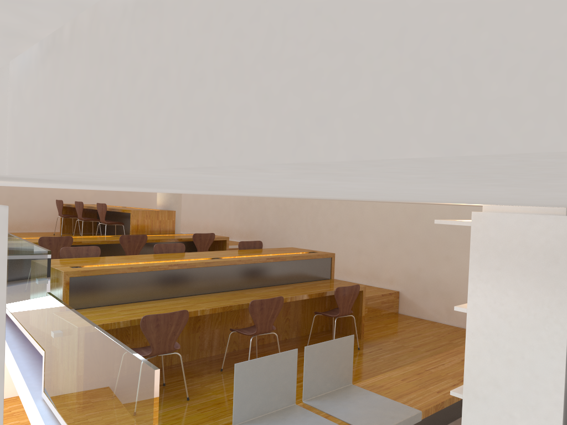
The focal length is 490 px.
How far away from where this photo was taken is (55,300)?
11.6 feet

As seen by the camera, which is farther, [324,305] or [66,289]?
[324,305]

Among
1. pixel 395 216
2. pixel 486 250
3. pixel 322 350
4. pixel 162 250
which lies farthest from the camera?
pixel 395 216

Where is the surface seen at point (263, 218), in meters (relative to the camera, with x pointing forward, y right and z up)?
(9.15, -0.38, -0.11)

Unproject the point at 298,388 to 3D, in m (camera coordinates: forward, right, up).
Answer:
(4.02, 0.12, -1.44)

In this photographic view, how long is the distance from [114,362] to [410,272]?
5011 millimetres

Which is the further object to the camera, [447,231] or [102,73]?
[447,231]

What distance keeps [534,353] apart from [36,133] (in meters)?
1.75

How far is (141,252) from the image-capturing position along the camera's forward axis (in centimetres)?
761

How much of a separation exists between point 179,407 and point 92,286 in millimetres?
1207

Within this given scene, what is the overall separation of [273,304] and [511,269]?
2734 millimetres

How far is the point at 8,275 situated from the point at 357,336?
3.78m

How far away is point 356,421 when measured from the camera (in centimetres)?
269

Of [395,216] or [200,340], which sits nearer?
[200,340]

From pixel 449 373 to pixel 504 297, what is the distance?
6.63 ft

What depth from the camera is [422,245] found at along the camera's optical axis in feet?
21.9

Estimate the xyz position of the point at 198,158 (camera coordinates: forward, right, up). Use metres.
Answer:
(0.21, -0.04, 0.02)

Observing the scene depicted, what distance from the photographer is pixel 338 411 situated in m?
2.81

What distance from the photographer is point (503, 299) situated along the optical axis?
69.1 inches

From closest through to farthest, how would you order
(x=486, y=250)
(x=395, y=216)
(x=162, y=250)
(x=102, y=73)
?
(x=102, y=73) < (x=486, y=250) < (x=162, y=250) < (x=395, y=216)

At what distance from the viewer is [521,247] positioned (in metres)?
1.71

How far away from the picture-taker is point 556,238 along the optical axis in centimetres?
163

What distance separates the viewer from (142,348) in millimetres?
3718
